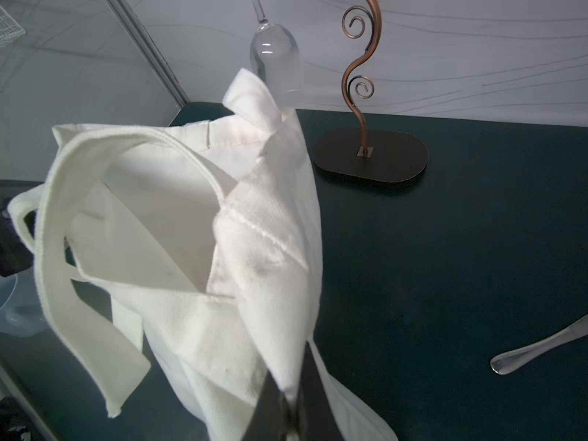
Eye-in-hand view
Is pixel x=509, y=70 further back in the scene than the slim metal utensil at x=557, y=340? Yes
